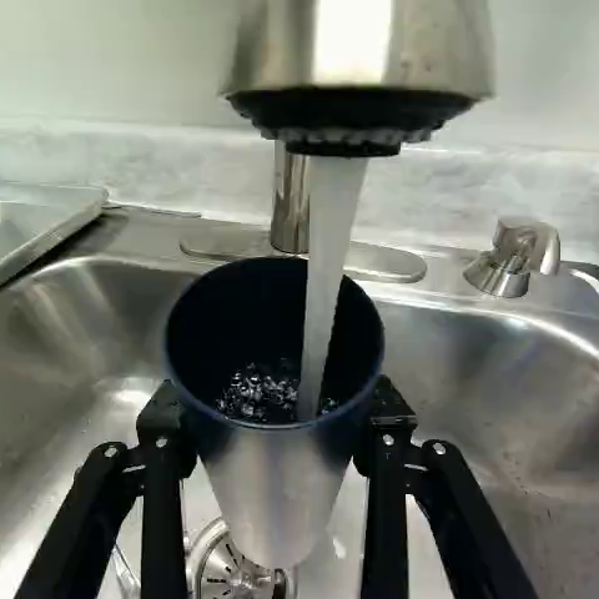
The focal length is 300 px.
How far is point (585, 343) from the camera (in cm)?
23.9
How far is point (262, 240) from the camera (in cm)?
33.2
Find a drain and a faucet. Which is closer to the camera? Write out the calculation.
Drain: at (220, 573), depth: about 30.2 cm
Faucet: at (525, 243), depth: about 23.4 cm
Comparison: 23.4 < 30.2
Closer: faucet
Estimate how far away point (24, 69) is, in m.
0.358
